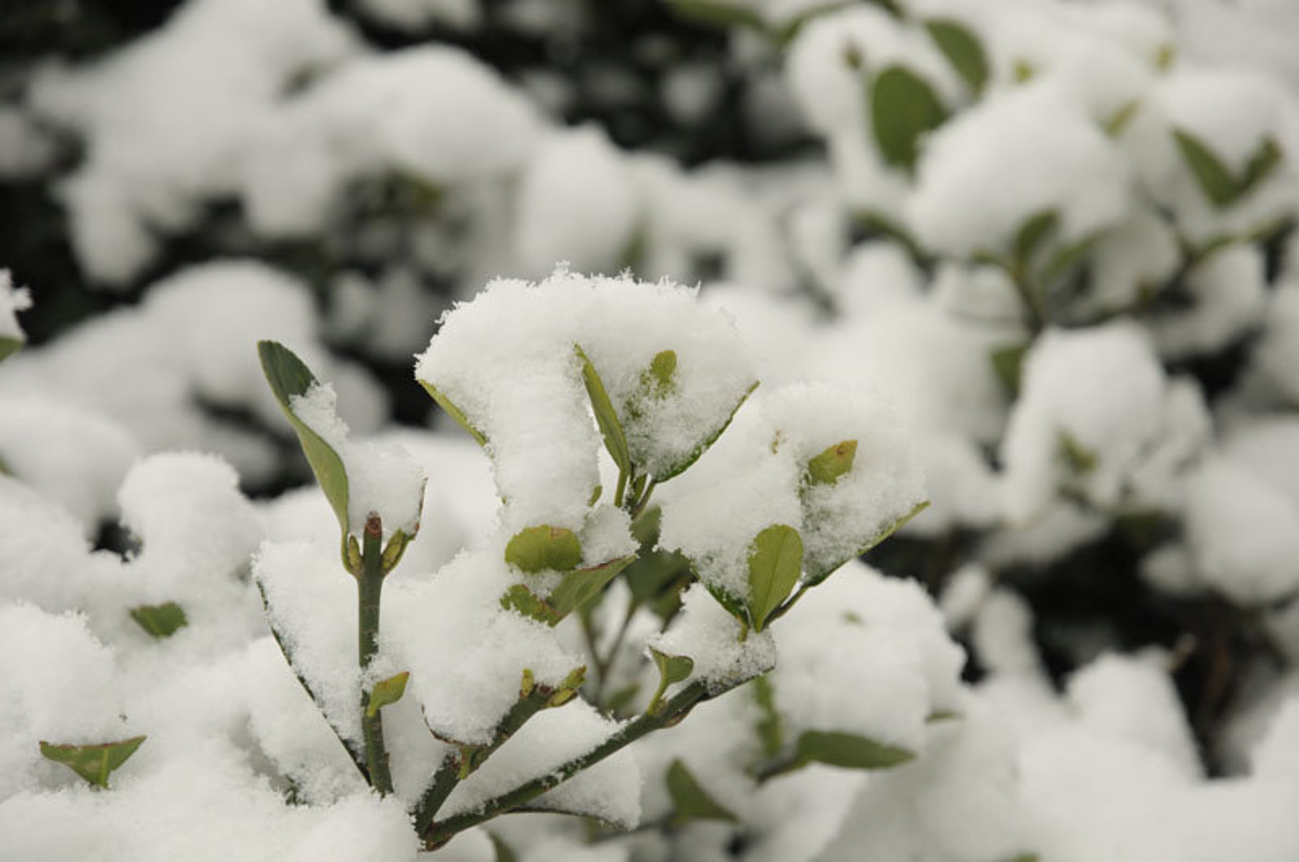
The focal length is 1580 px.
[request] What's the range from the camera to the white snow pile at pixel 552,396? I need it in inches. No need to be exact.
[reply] 15 inches
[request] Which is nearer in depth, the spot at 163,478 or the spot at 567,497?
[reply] the spot at 567,497
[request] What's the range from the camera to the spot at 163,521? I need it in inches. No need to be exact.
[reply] 20 inches
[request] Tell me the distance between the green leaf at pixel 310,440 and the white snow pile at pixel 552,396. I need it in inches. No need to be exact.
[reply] 2 inches
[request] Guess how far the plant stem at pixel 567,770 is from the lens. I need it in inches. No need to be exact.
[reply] 16 inches
